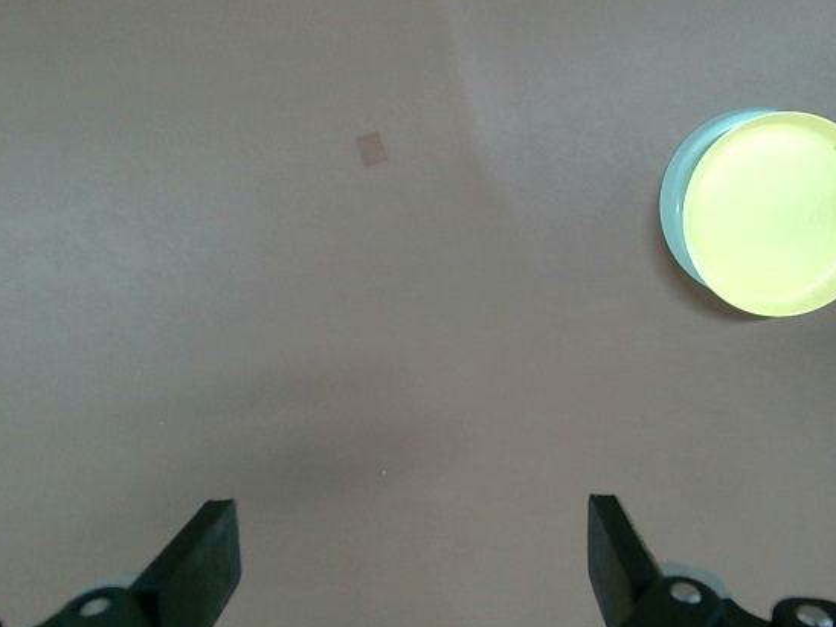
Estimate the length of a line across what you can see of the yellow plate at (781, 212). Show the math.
Actual size ≈ 18.3 cm
Opposite edges: (740, 126), (828, 302)
Size in the image = sqrt((828 - 740)^2 + (302 - 126)^2) = 197 px
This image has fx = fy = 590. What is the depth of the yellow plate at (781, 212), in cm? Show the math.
Distance = focal length * actual size / size in the image = 590 * 18.3 / 197 = 54.8 cm
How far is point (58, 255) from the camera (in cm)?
57.4
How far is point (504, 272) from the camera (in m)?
0.572
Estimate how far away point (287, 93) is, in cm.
55.9
